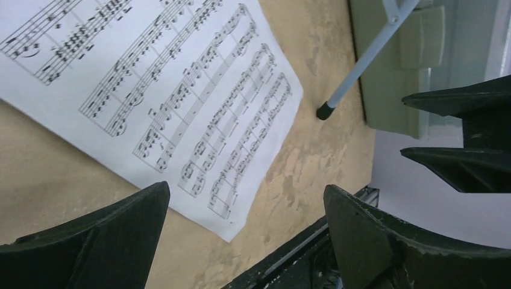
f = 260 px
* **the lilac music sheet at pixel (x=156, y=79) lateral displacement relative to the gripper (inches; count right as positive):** -3
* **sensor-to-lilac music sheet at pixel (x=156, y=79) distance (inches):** 7
